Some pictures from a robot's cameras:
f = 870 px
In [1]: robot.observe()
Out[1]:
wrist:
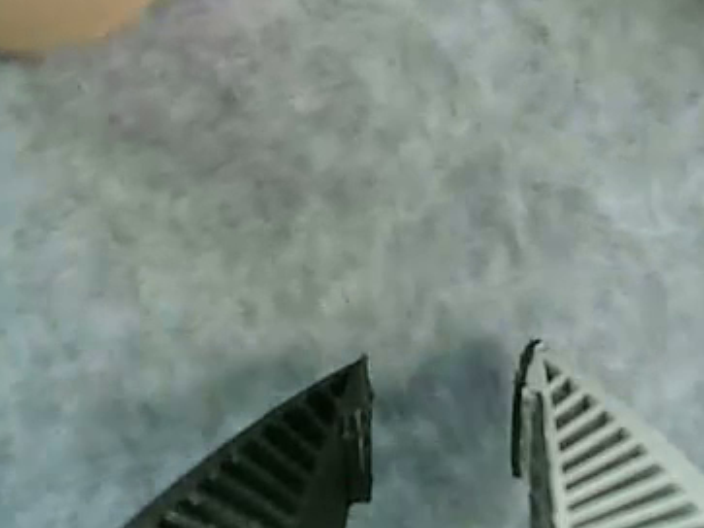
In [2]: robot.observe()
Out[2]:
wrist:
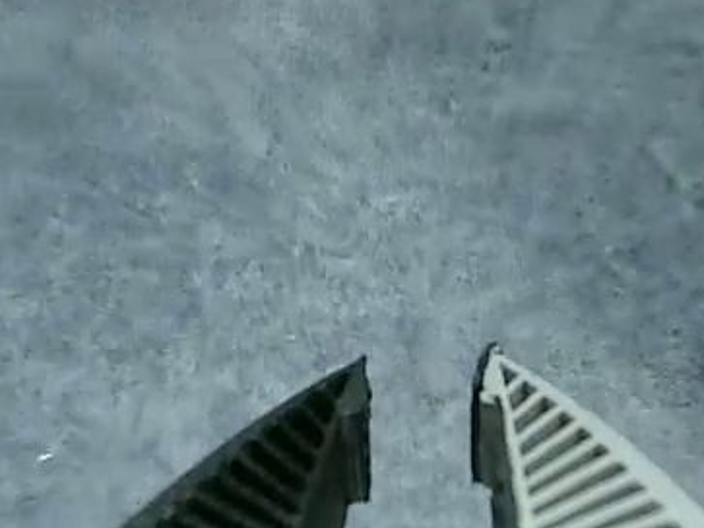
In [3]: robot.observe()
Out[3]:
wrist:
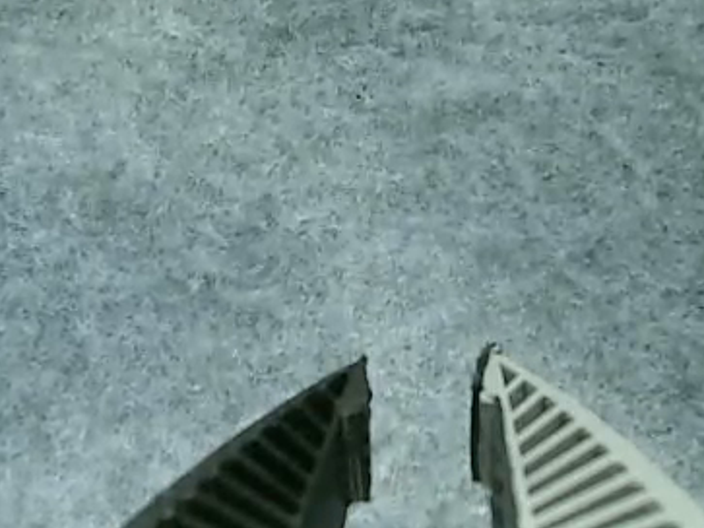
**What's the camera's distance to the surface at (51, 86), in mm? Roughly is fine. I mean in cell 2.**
241 millimeters

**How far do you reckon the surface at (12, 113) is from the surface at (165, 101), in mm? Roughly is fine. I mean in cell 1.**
26 millimeters

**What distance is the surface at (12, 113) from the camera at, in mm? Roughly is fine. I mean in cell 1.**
149 millimeters

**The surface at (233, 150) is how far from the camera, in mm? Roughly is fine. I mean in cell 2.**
232 millimeters

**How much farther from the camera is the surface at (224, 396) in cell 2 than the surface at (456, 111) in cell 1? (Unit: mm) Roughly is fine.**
91 millimeters

